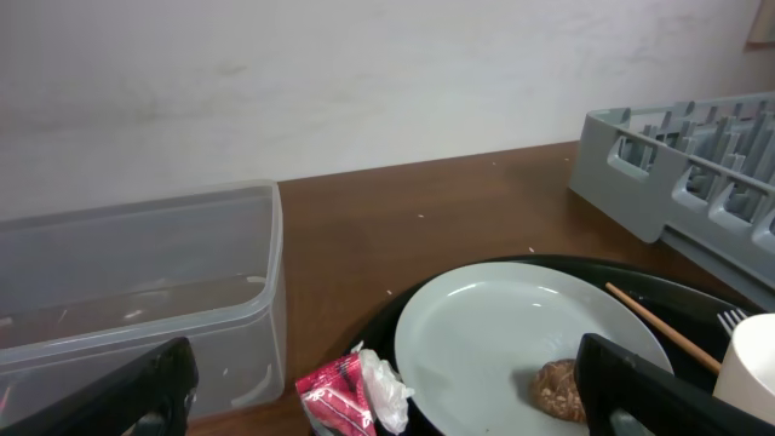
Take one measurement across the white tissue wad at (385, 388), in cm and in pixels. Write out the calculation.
Physical size ≈ 2.2 cm
Endpoints: (369, 399), (399, 379)
Size in pixels = √((399 − 369)² + (399 − 379)²) = 36 px
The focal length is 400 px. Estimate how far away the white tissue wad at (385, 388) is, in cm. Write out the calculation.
Distance = focal length × physical size ÷ size in pixels = 400 × 2.2 ÷ 36 = 24.4 cm
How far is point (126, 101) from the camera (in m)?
0.517
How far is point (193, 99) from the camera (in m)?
0.536
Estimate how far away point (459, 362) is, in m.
0.293
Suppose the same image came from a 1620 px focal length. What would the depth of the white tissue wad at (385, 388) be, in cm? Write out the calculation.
Distance = focal length × physical size ÷ size in pixels = 1620 × 2.2 ÷ 36 = 99.0 cm
